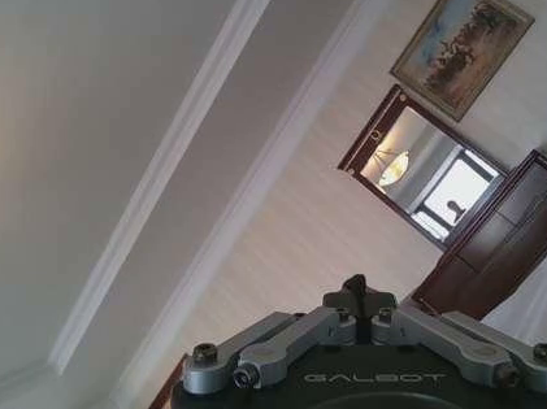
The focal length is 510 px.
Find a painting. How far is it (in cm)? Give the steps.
Location: (472, 30)
Edges: (425, 20), (496, 71)
Size in the image = √((496 − 425)² + (71 − 20)²) = 87 px
Actual size ≈ 59.4 cm
Distance from the camera = focal length × actual size ÷ size in the image = 510 × 59.4 ÷ 87 = 348.2 cm
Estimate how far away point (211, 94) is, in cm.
303.9
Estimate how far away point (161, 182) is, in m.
3.235
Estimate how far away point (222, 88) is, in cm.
304.6
